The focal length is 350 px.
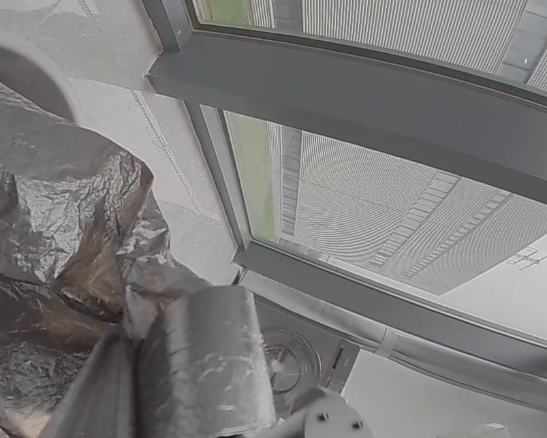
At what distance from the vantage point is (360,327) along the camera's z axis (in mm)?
2181

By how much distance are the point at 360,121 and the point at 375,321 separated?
1.561 metres

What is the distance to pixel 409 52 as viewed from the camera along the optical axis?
627mm

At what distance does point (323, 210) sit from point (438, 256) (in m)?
0.482

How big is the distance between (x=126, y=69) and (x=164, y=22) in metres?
0.124

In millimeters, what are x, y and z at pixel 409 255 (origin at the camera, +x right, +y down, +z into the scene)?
(550, 155, 1498)

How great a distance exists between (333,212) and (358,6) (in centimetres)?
87.4

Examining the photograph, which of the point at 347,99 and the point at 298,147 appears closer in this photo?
the point at 347,99

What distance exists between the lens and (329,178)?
3.788ft

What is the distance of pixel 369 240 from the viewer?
4.925 ft

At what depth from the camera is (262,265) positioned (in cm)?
202.7

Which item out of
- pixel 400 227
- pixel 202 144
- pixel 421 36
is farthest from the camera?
pixel 400 227

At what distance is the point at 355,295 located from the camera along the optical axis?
77.24 inches

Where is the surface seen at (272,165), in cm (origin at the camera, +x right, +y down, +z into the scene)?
(-0.1, -17.4, 120.2)

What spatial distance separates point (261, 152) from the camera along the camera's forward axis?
1142 millimetres

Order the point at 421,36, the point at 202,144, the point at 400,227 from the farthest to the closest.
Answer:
the point at 400,227 → the point at 202,144 → the point at 421,36

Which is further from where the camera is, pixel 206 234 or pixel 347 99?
pixel 206 234

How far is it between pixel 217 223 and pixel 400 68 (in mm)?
1038

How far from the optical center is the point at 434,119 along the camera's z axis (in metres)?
0.592

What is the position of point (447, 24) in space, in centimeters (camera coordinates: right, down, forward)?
(31.2, -29.7, 54.5)

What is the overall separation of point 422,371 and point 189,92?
7.247 feet

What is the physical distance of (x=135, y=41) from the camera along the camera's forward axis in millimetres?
582

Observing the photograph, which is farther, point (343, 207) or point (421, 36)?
point (343, 207)
